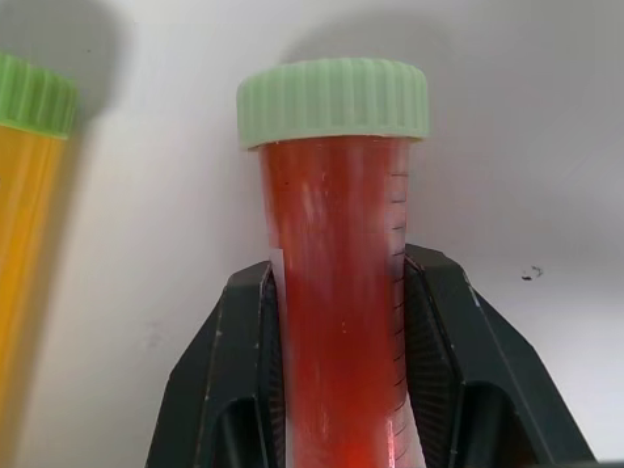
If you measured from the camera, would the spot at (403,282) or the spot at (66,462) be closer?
the spot at (403,282)
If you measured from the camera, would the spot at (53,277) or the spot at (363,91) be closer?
the spot at (363,91)
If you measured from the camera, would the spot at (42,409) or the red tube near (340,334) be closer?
the red tube near (340,334)
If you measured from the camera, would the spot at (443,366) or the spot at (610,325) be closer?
the spot at (443,366)
